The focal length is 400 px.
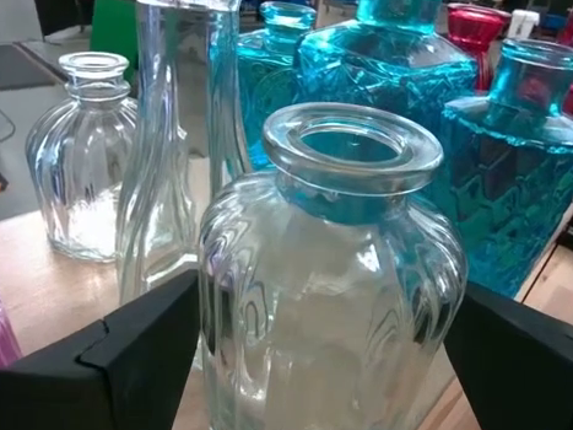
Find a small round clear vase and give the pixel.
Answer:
[90,156]

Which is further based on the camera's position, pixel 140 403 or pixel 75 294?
pixel 75 294

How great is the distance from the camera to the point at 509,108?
15.2cm

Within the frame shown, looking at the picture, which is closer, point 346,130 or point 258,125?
point 346,130

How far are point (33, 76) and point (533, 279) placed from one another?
150.73 inches

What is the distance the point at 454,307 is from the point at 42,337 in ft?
0.46

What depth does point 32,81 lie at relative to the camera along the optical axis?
3147 mm

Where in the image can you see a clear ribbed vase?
(330, 291)

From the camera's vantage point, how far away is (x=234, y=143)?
0.12m

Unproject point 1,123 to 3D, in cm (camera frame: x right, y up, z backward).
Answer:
(-180.2, 57.9, -250.8)

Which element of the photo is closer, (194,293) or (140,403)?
(140,403)

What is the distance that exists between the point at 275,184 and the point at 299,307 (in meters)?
0.03

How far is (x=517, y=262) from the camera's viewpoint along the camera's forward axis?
0.17 m

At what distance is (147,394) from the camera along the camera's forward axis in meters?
0.07

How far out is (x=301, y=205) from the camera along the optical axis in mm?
80

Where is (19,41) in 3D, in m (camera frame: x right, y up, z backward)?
(-2.557, 1.661, -3.796)

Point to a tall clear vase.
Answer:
(182,132)

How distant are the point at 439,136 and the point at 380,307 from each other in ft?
0.36

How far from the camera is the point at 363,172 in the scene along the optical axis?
71 millimetres

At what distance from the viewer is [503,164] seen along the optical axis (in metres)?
0.15
